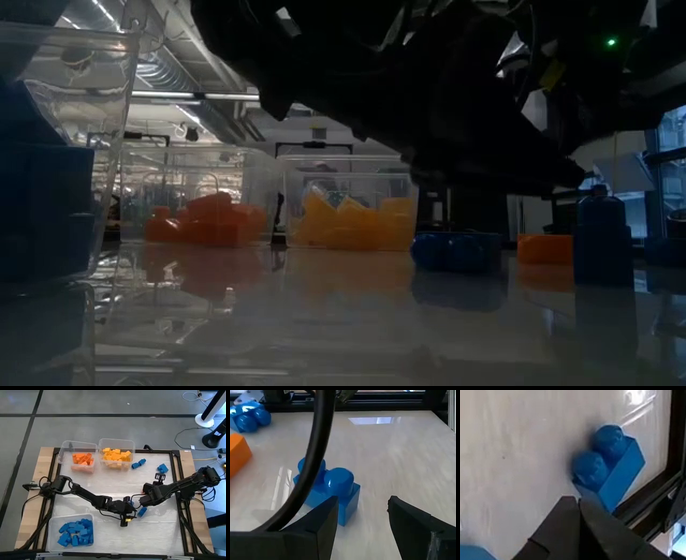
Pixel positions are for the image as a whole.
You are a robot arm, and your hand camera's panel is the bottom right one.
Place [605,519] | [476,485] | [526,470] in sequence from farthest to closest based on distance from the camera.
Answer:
[526,470]
[476,485]
[605,519]

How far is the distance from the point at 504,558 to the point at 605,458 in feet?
0.405

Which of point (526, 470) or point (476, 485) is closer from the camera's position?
point (476, 485)

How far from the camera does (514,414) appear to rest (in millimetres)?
244

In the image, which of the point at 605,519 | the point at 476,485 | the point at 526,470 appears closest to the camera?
the point at 605,519

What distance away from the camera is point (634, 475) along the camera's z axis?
335 millimetres

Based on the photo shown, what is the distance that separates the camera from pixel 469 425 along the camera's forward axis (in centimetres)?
21.9

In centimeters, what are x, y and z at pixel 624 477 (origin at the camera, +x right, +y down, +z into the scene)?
(4.6, 0.2, 32.3)

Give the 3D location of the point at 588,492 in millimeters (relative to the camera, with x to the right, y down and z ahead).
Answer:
(13, 15, 309)

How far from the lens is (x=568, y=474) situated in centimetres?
31.2

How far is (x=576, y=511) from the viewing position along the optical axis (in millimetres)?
90

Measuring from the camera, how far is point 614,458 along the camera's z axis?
31.3cm

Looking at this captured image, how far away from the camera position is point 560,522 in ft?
0.274

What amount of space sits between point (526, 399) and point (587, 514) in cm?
17.6

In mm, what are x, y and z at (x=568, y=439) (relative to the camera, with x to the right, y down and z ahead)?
(-4, -31, 297)

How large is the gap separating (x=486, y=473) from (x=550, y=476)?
0.067 m

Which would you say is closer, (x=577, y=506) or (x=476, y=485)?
(x=577, y=506)

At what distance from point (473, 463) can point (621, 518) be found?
0.207m

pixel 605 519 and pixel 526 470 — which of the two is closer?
pixel 605 519

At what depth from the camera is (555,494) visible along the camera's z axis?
1.010 feet

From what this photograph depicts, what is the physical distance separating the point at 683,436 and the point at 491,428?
10.91 inches

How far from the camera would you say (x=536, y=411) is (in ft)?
0.852

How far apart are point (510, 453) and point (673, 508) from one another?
28.4 centimetres
